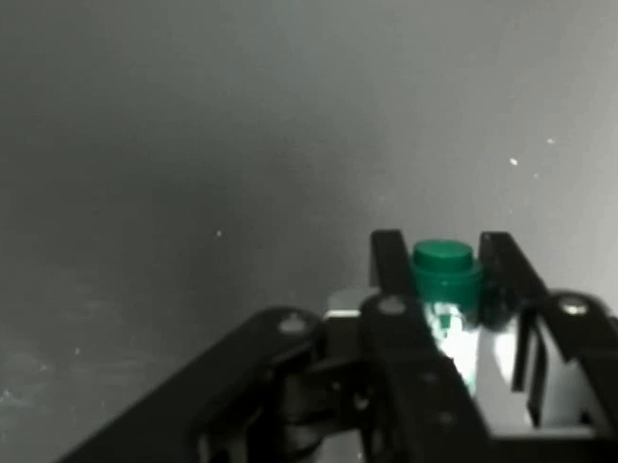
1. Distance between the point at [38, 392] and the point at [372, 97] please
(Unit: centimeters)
14.6 cm
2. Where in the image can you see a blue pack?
blue pack not found
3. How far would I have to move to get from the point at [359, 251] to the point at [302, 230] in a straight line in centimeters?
2.0 cm
